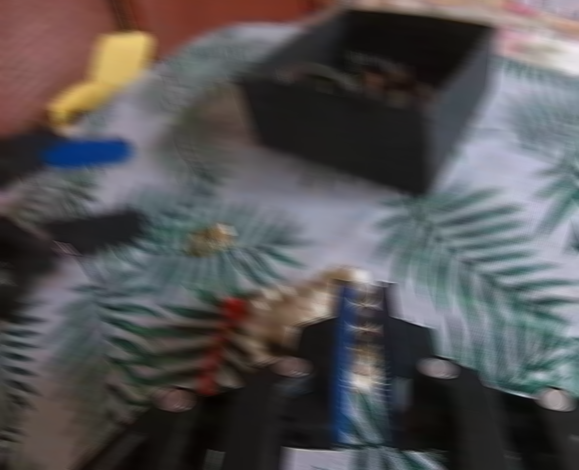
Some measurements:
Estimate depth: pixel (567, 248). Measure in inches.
Approximately 5.7 inches.
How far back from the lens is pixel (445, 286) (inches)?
Approximately 6.1 inches.
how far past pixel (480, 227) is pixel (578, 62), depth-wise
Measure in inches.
Approximately 21.0 inches.
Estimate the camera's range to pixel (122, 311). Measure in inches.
Approximately 7.7 inches.
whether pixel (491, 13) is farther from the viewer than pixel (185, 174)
Yes.
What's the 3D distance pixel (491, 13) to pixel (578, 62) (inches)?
Approximately 15.6 inches.
